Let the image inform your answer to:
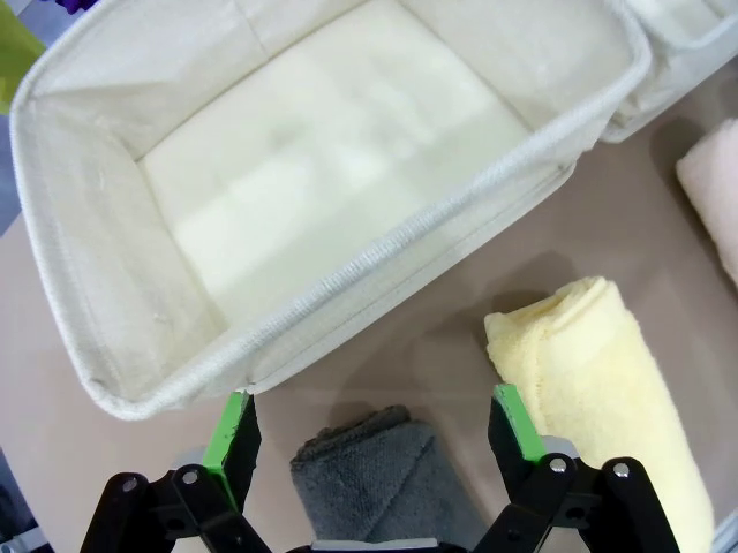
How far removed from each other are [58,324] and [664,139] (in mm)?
398

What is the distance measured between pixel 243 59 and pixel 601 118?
9.32 inches

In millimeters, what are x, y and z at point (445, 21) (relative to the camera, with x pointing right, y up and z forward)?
(55, 185, 252)

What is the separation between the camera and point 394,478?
0.604ft

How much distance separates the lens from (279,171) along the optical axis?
0.913 feet

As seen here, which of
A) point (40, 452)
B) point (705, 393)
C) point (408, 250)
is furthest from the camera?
point (40, 452)

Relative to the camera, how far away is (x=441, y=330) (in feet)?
0.849

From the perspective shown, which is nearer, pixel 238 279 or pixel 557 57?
pixel 557 57

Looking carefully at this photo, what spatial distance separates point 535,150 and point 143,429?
0.312 metres

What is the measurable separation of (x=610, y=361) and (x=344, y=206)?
0.605ft

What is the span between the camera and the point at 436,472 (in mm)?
195

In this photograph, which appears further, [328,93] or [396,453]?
[328,93]

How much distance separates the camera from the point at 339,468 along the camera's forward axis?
0.189 metres

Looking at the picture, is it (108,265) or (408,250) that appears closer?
(408,250)

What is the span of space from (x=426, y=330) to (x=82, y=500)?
1.095ft

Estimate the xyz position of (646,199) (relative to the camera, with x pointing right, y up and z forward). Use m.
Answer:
(0.200, 0.060, 0.250)

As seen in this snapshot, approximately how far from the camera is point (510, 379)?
21.4 centimetres

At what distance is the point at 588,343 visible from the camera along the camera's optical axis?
0.183 meters

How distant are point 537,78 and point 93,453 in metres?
0.426

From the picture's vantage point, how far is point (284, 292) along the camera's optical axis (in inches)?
10.52

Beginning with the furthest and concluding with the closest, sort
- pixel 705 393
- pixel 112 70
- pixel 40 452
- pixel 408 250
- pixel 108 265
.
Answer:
pixel 40 452
pixel 705 393
pixel 112 70
pixel 108 265
pixel 408 250

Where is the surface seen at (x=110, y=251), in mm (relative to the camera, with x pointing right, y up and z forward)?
(-135, 17, 191)

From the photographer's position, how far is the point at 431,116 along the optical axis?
270mm
